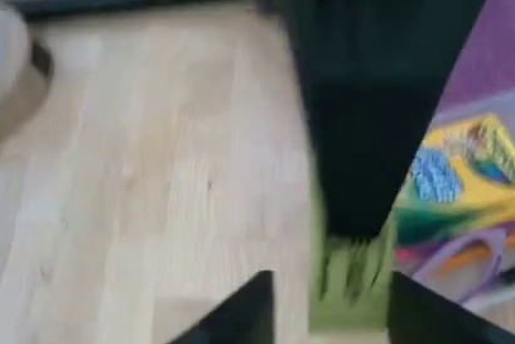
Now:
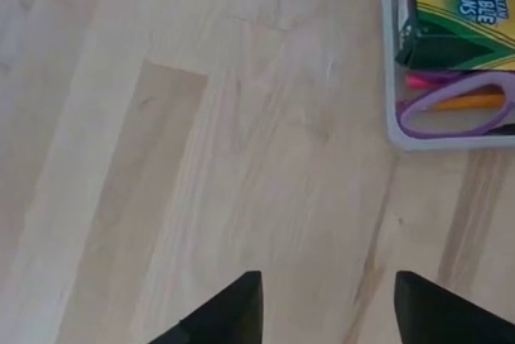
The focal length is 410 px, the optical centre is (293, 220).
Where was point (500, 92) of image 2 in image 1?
[484, 247]
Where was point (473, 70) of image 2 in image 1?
[453, 236]
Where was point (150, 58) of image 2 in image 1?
[162, 297]
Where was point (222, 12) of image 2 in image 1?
[216, 238]
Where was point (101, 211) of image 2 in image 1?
out of view
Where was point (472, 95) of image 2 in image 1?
[460, 254]
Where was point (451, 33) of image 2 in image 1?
[420, 219]
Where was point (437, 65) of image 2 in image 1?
[418, 241]
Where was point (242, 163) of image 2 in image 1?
out of view
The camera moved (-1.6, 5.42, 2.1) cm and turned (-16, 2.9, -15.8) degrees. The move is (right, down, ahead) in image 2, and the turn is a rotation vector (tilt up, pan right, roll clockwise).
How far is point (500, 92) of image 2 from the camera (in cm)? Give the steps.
Same point in image 1: (484, 247)
Lens distortion: small
Corrected for the turn = (484, 247) rotated by (16, -2.9, 15.8) degrees = (461, 181)
Shift in y = 181 - 92 = 89 px
Pixels from centre = 181 - 220 = -39 px
Depth = (focal length · move down - pixels from centre · move ahead) / shift = (410 · 5.42 - (-39) · 2.1) / 89 = (2222.2 - (-81.9)) / 89 = 2304.1 / 89 = 25.9 cm
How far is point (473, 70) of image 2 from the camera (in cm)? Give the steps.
Same point in image 1: (453, 236)
Lens distortion: small
Corrected for the turn = (453, 236) rotated by (16, -2.9, 15.8) degrees = (437, 163)
Shift in y = 163 - 70 = 93 px
Pixels from centre = 163 - 220 = -57 px
Depth = (focal length · move down - pixels from centre · move ahead) / shift = (410 · 5.42 - (-57) · 2.1) / 93 = (2222.2 - (-119.7)) / 93 = 2341.9 / 93 = 25.2 cm
